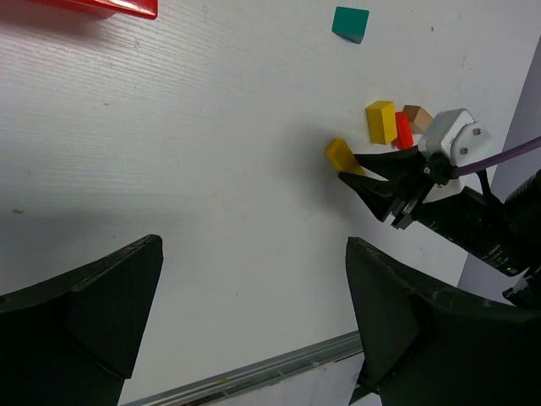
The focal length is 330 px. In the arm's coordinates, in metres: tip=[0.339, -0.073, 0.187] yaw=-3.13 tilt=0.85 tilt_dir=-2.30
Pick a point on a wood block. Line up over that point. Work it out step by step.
Wood block: pixel (419, 118)
Going straight down, the gripper lands at: (136, 178)
Offset right in the picture ~ 0.378 m
Offset up in the picture ~ 0.042 m
Picture right, in the arm's axes = (cos(yaw), sin(yaw)) = (cos(-3.13), sin(-3.13)) = (-1.000, -0.012)
Picture up, in the arm's axes = (-sin(yaw), cos(yaw)) = (0.012, -1.000)
Move = offset right * picture right + offset up * picture up = 0.378 * (-1.000, -0.012) + 0.042 * (0.012, -1.000) = (-0.377, -0.047) m
Goal = tip + move = (0.339, -0.073) + (-0.377, -0.047) = (-0.038, -0.120) m
Distance to move = sqrt((-0.377)**2 + (-0.047)**2) = 0.380 m
Already lined up (within 0.02 m)? 0.380 >= 0.02, so no
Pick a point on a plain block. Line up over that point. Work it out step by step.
Plain block: pixel (350, 21)
Going straight down, the gripper lands at: (136, 178)
Offset right in the picture ~ 0.233 m
Offset up in the picture ~ 0.145 m
Picture right, in the arm's axes = (cos(yaw), sin(yaw)) = (cos(-3.13), sin(-3.13)) = (-1.000, -0.012)
Picture up, in the arm's axes = (-sin(yaw), cos(yaw)) = (0.012, -1.000)
Move = offset right * picture right + offset up * picture up = 0.233 * (-1.000, -0.012) + 0.145 * (0.012, -1.000) = (-0.231, -0.148) m
Goal = tip + move = (0.339, -0.073) + (-0.231, -0.148) = (0.108, -0.221) m
Distance to move = sqrt((-0.231)**2 + (-0.148)**2) = 0.274 m
Already lined up (within 0.02 m)? 0.274 >= 0.02, so no
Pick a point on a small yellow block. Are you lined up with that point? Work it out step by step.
Small yellow block: pixel (380, 112)
Going straight down, the gripper lands at: (136, 178)
Offset right in the picture ~ 0.292 m
Offset up in the picture ~ 0.051 m
Picture right, in the arm's axes = (cos(yaw), sin(yaw)) = (cos(-3.13), sin(-3.13)) = (-1.000, -0.012)
Picture up, in the arm's axes = (-sin(yaw), cos(yaw)) = (0.012, -1.000)
Move = offset right * picture right + offset up * picture up = 0.292 * (-1.000, -0.012) + 0.051 * (0.012, -1.000) = (-0.291, -0.055) m
Goal = tip + move = (0.339, -0.073) + (-0.291, -0.055) = (0.048, -0.128) m
Distance to move = sqrt((-0.291)**2 + (-0.055)**2) = 0.296 m
Lined up (within 0.02 m)? 0.296 >= 0.02, so no
